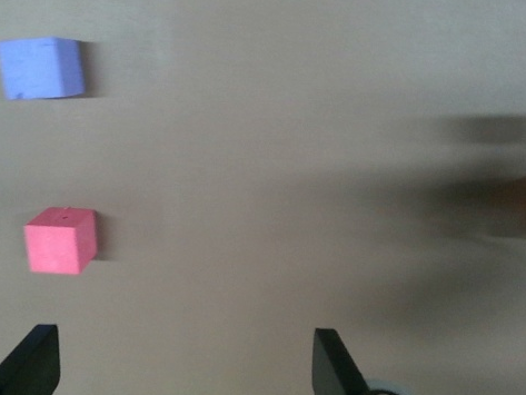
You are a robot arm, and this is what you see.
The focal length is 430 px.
Query: Would the purple-blue cube at pixel <40, 68> survive a crop that discards the right half of the image?
Result: yes
Query: Scanning this photo from top to bottom, which of the purple-blue cube at pixel <40, 68> or the red-pink cube at pixel <60, 235> do you reach last?
Result: the red-pink cube
Query: If you faced the camera, which of your ears, left or right, would be nearer to the purple-blue cube at pixel <40, 68>?
Result: right
